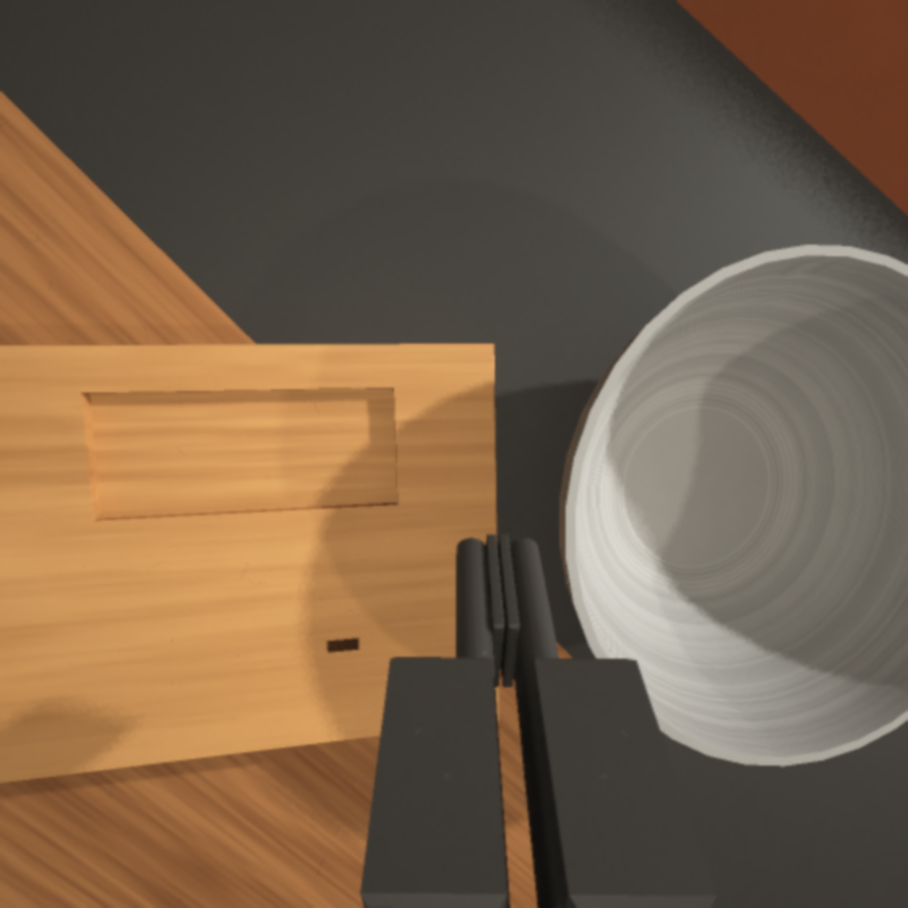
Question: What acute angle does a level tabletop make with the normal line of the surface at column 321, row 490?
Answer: 90 degrees

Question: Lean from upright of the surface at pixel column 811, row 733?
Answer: 13 degrees

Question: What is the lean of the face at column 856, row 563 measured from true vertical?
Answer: 35 degrees

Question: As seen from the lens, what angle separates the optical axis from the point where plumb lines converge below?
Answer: 11 degrees

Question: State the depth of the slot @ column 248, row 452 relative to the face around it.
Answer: 0.5 centimetres

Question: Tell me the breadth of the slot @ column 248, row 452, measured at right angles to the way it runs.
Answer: 4.2 centimetres

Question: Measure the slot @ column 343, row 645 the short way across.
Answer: 0.5 centimetres

